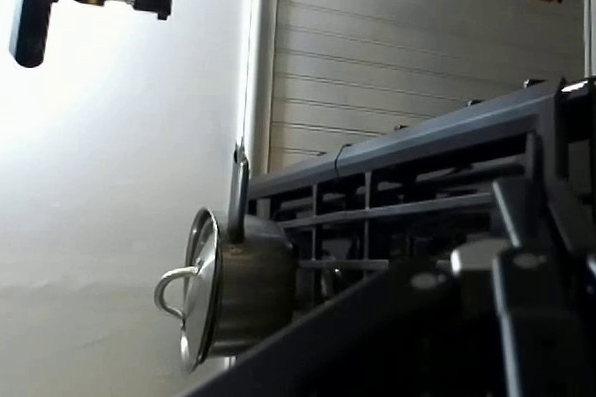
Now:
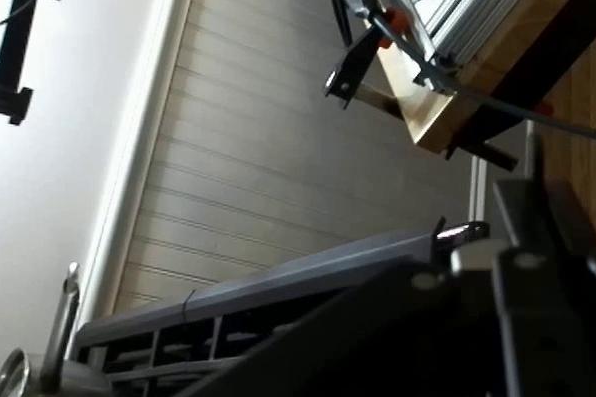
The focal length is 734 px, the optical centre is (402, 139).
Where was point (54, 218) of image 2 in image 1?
[204, 90]
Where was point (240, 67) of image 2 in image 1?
out of view
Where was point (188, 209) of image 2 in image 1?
[318, 67]
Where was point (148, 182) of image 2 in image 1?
[277, 46]
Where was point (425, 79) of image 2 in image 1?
out of view
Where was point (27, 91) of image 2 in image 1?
out of view
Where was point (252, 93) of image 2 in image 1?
out of view
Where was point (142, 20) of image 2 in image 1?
out of view
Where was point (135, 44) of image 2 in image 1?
out of view
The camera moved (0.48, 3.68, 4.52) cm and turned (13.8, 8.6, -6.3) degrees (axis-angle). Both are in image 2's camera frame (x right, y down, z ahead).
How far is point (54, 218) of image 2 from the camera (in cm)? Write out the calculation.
Same point in image 1: (204, 90)
Lens distortion: small
With the camera's turn undone = (204, 90) rotated by (-13.8, -8.6, 6.3) degrees = (74, 241)
Parallax in y = 241 - 218 = 23 px
Pixels from centre = 241 - 139 = 102 px
Depth = (focal length * move down - pixels from centre * move ahead) / parallax = (734 * 3.68 - 102 * 4.52) / 23 = (2701.12 - 461.04) / 23 = 2240.08 / 23 = 97.4 cm
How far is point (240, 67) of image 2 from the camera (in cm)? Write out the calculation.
Same point in image 1: out of view, so can't triangulate
Depth by eye ≈ 117.3 cm
